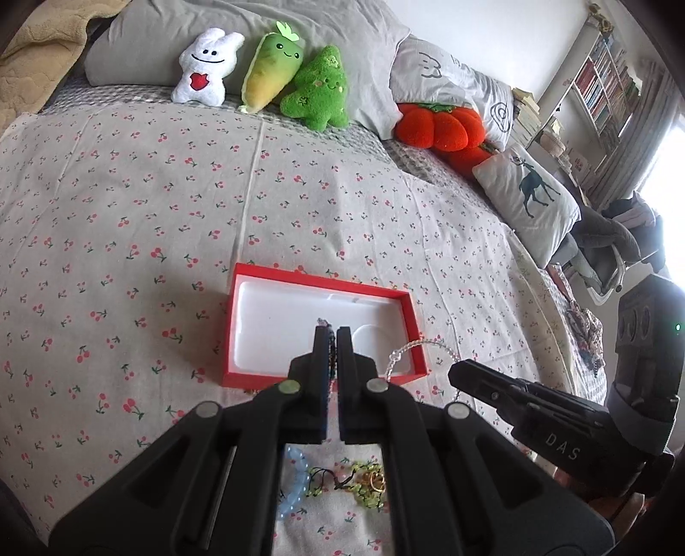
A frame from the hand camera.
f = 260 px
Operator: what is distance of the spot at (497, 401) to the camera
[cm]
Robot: 11.4
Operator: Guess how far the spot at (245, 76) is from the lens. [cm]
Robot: 40.4
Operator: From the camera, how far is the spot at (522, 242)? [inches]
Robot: 26.1
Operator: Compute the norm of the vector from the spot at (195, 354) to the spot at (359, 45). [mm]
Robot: 727
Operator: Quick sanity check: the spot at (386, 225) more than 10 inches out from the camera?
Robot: Yes.
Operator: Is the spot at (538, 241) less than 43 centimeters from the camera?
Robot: No.
